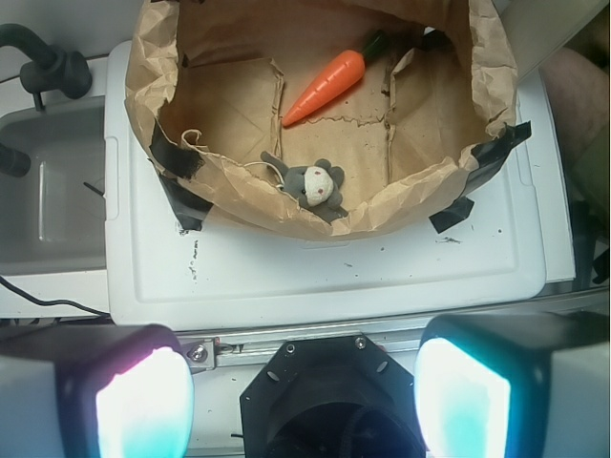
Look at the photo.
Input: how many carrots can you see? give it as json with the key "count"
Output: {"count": 1}
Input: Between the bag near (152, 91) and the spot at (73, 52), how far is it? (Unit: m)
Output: ~0.210 metres
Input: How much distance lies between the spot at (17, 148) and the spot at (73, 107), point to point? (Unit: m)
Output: Estimated: 0.106 metres.
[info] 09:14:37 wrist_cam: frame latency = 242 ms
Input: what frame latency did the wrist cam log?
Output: the wrist cam logged a frame latency of 242 ms.
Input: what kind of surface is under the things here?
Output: it's a flat white plastic surface with a raised rim, next to a sink.
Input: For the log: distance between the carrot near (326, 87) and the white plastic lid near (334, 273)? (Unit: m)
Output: 0.173 metres or so.
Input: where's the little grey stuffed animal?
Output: in the paper bag
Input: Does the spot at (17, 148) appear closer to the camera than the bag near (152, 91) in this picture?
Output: No.
